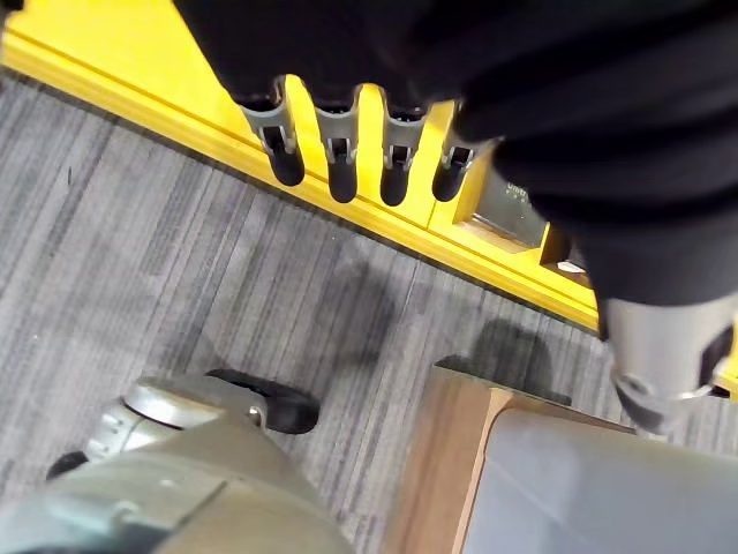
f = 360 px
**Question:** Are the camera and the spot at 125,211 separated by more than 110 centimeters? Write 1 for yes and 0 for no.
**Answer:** 0

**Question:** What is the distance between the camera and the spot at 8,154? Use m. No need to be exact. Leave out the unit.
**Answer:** 0.50

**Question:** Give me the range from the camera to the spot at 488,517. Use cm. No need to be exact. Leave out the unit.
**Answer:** 49

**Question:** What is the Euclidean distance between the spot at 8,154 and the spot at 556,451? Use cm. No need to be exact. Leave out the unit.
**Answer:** 83

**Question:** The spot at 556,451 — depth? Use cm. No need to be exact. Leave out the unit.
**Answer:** 42

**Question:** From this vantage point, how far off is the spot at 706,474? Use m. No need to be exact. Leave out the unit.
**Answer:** 0.28

